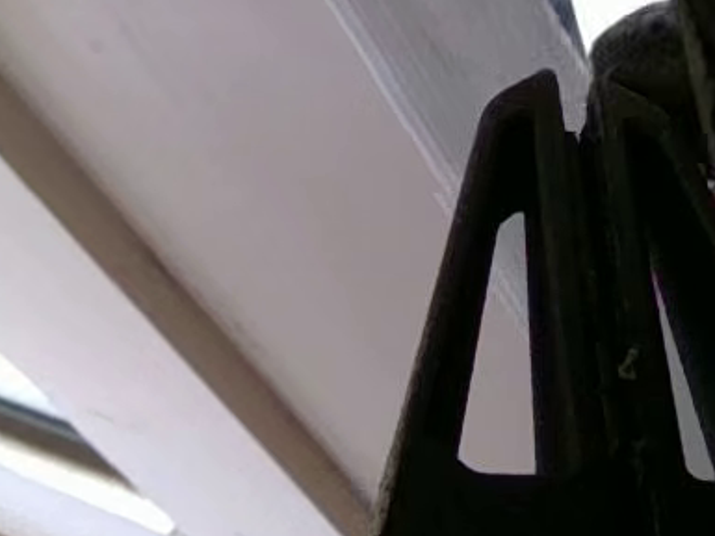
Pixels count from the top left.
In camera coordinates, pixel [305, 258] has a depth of 0.723 meters.
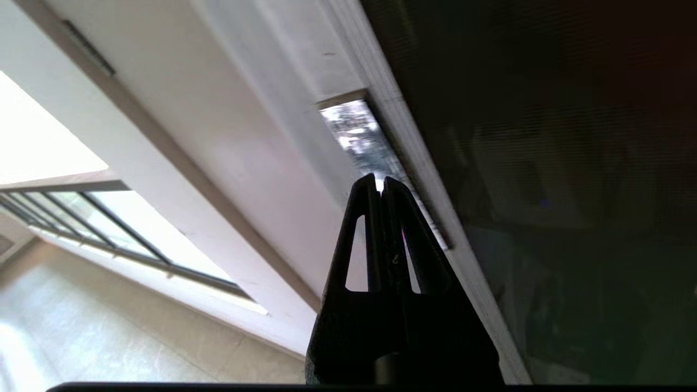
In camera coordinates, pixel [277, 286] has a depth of 1.046 meters.
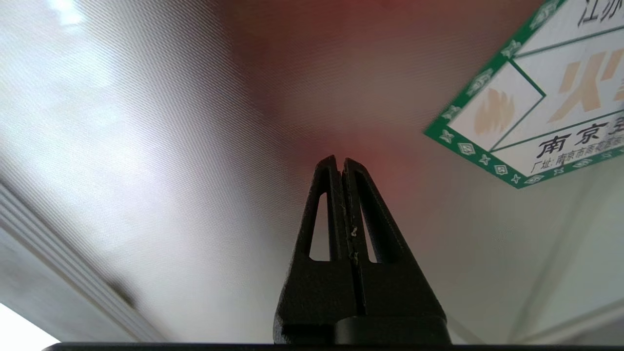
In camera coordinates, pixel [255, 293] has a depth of 0.961 meters.
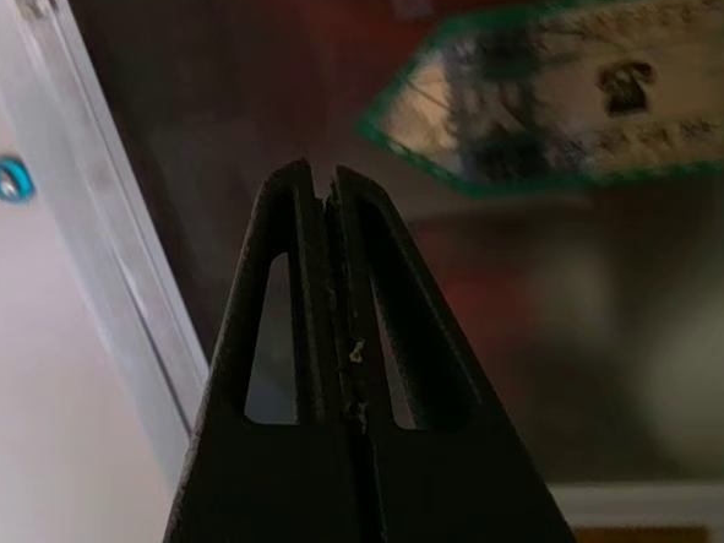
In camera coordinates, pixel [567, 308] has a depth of 0.490 meters.
